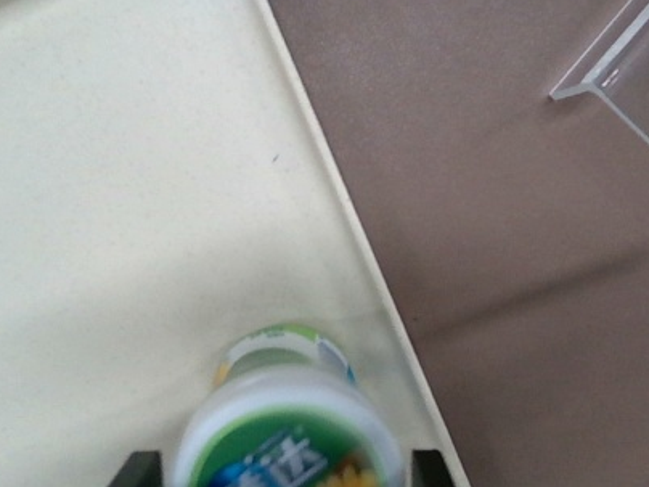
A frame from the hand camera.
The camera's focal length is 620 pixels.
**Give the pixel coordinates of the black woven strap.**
not in this picture

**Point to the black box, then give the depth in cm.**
not visible

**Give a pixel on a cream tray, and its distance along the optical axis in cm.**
column 52, row 241, 21.9 centimetres

